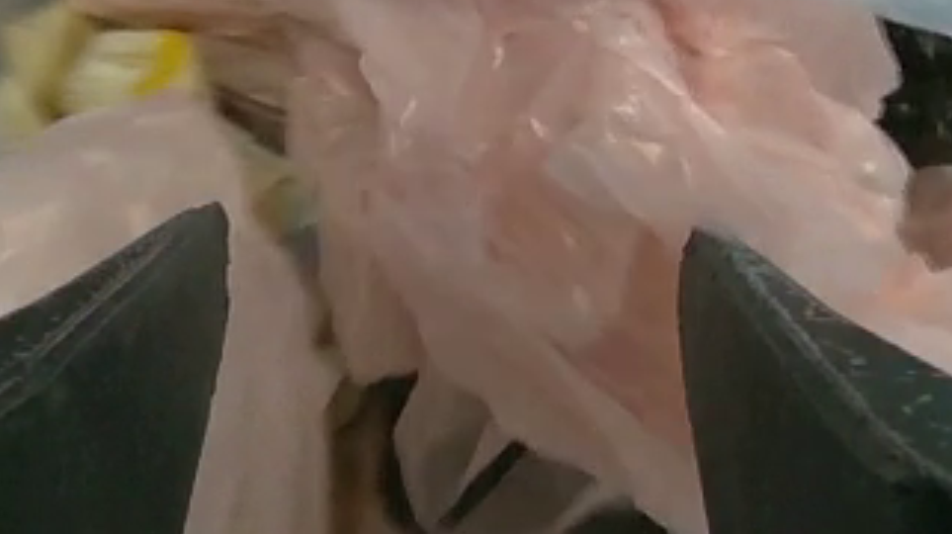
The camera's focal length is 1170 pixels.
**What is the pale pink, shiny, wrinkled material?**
Thin plastic, like a plastic bag

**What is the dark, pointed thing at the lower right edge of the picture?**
It is one of my gripper's jaws.

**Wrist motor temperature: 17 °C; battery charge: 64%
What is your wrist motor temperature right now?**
My wrist motor temperature is 17 °C.

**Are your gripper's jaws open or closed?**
My gripper's jaws are open, with a wide gap between them.

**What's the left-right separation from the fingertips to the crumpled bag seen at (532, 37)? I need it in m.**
0.010 m right

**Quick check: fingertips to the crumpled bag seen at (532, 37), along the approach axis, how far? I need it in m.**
0.025 m

